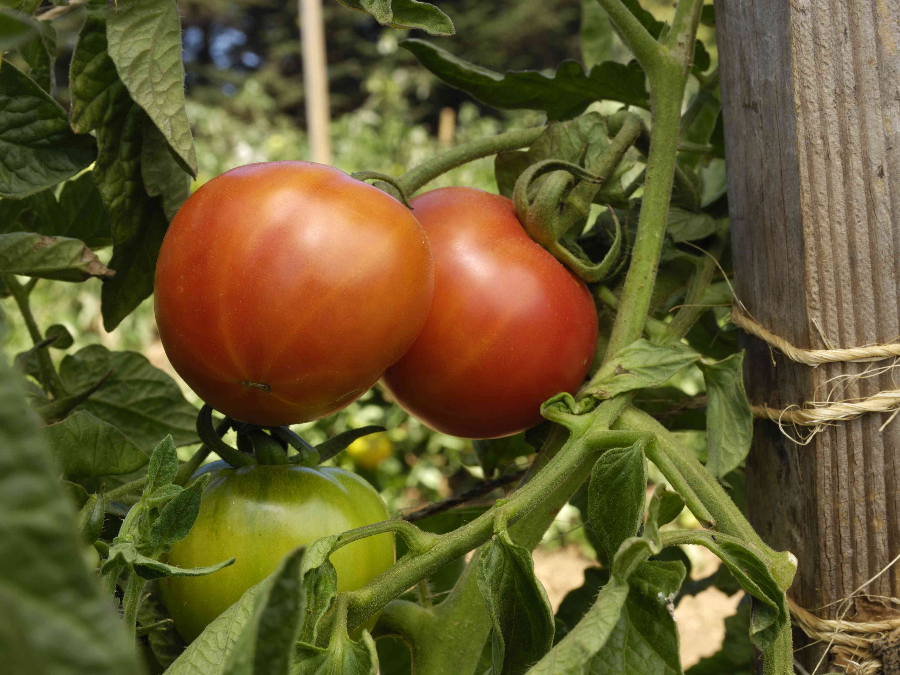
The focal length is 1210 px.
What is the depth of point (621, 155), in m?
0.425
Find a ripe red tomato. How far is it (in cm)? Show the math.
Location: (289, 290)
Endpoints: (163, 341), (425, 235)
Apparent size = sqrt((425 - 163)^2 + (341 - 235)^2) = 283 px
Actual size: about 8.1 cm
Distance = focal length * actual size / apparent size = 1210 * 8.1 / 283 = 34.6 cm
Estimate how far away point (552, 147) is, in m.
0.441
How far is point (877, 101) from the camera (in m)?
0.386
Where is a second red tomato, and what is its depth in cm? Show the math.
Location: (492, 321)
Endpoints: (488, 193), (492, 437)
Apparent size = sqrt((492 - 488)^2 + (437 - 193)^2) = 244 px
Actual size: about 8.0 cm
Distance = focal length * actual size / apparent size = 1210 * 8.0 / 244 = 39.7 cm
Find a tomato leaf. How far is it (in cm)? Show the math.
Location: (116, 169)
Endpoints: (92, 13), (137, 303)
Apparent size = sqrt((137 - 92)^2 + (303 - 13)^2) = 293 px
Actual size: about 9.1 cm
Distance = focal length * actual size / apparent size = 1210 * 9.1 / 293 = 37.6 cm
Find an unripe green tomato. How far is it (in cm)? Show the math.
Location: (271, 535)
Endpoints: (160, 579), (379, 496)
Apparent size = sqrt((379 - 160)^2 + (579 - 496)^2) = 234 px
Actual size: about 7.1 cm
Distance = focal length * actual size / apparent size = 1210 * 7.1 / 234 = 36.7 cm
